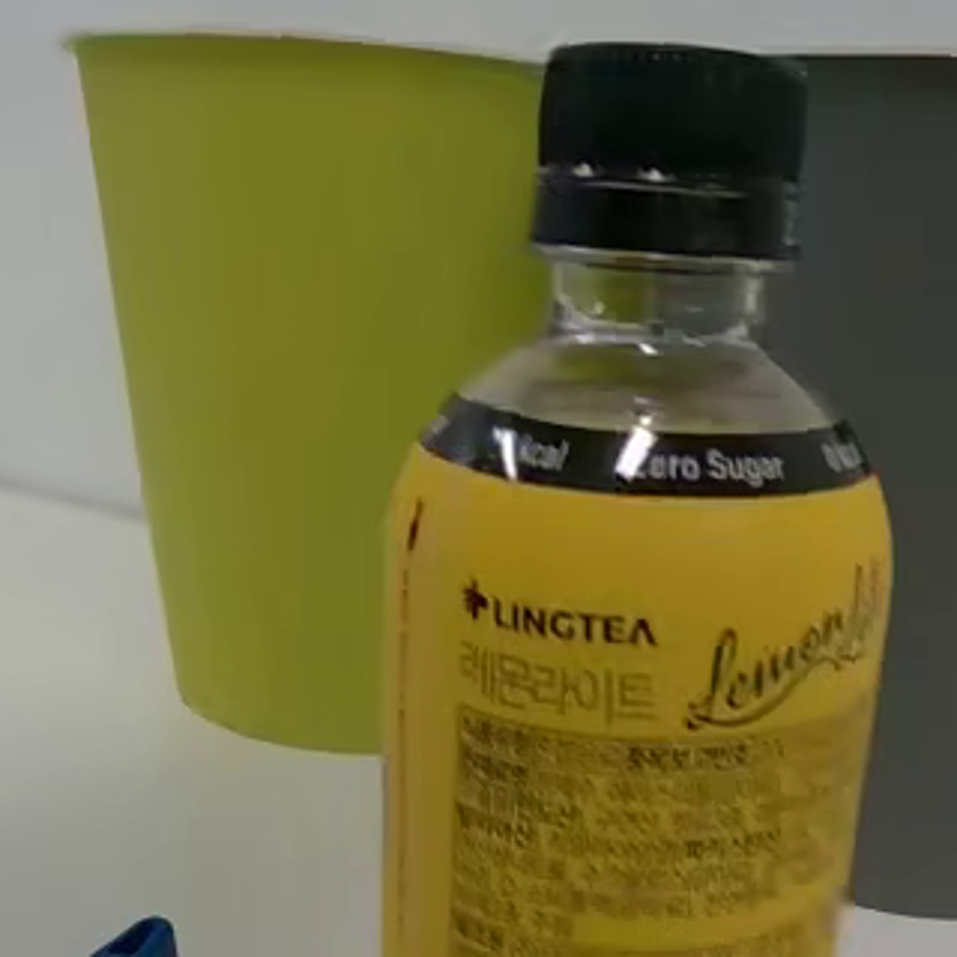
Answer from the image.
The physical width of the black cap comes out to 2.1 cm.
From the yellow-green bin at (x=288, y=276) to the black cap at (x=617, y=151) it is 24.3 cm.
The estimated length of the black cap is 2.9 cm.
